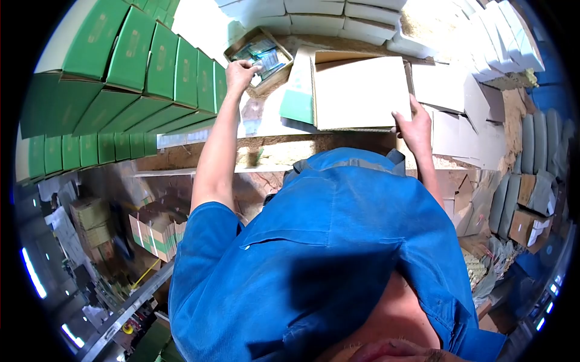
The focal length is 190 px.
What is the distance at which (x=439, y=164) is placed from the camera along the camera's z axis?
0.637 meters

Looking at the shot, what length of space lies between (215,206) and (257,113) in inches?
18.43

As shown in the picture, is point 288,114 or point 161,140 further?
point 161,140

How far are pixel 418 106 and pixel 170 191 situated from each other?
6.054 ft

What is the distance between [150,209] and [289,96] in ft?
4.396

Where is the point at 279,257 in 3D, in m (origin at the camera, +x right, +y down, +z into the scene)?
(-0.017, 0.074, 0.161)

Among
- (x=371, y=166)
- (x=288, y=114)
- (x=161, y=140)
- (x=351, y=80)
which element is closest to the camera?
(x=371, y=166)

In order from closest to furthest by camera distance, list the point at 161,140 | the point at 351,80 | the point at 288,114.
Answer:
the point at 351,80
the point at 288,114
the point at 161,140

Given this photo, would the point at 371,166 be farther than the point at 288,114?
No

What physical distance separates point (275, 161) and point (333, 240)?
1.965 feet

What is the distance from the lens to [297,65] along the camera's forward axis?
537 millimetres

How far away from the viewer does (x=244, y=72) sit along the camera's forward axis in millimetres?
414

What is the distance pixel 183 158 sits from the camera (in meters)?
0.833

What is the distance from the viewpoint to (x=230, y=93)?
0.400 meters

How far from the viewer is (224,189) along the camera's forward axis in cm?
34.5

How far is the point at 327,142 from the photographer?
2.153 feet

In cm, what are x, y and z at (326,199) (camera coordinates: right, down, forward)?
(3.1, 2.2, 19.5)

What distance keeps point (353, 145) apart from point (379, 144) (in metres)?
0.094

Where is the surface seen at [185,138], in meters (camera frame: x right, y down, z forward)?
(-0.482, -0.175, 0.679)

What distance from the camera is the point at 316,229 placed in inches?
6.69

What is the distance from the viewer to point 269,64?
0.478m

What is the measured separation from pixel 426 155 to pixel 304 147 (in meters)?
0.461
